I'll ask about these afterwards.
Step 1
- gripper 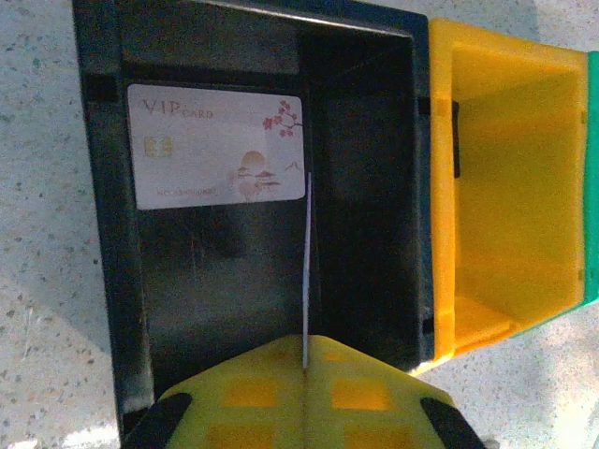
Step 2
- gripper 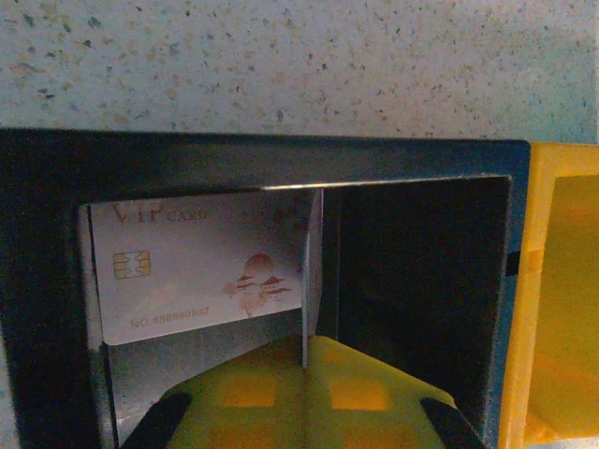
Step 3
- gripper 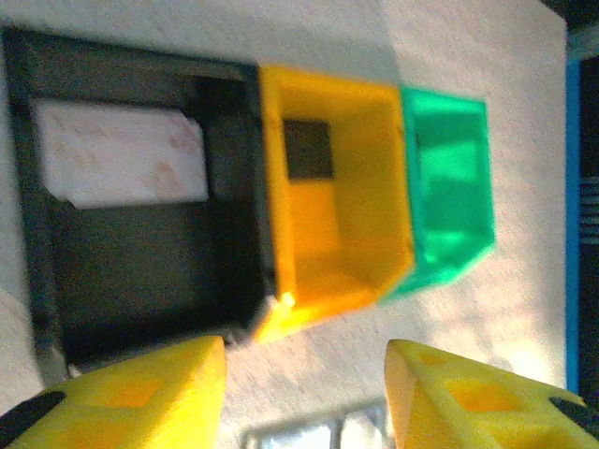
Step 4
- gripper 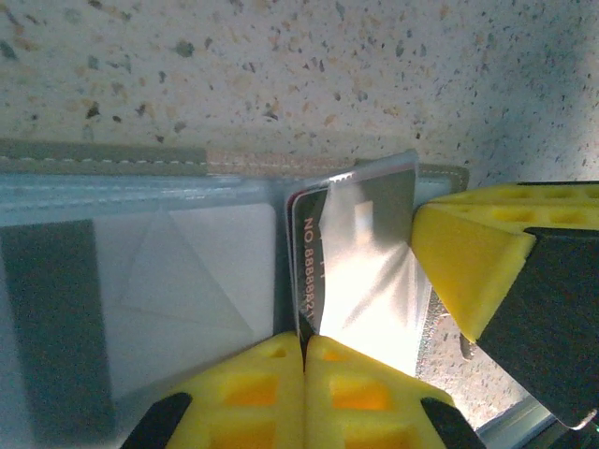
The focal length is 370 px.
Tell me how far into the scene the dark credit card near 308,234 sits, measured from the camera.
The depth is 3.8 inches.
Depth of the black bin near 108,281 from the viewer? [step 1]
3.7 inches, roughly.
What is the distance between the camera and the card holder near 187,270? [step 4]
Around 3.4 inches.
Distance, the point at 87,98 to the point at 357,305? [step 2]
5.0 inches
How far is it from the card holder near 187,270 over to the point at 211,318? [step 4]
Looks like 0.6 inches.
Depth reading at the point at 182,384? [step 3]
Roughly 2.6 inches from the viewpoint.
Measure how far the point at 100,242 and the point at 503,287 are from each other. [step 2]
Approximately 4.5 inches.
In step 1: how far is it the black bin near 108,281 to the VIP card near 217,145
Approximately 3.8 inches.
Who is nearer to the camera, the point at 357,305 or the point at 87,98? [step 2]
That would be the point at 87,98.
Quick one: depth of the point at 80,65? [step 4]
Maybe 2.7 inches.
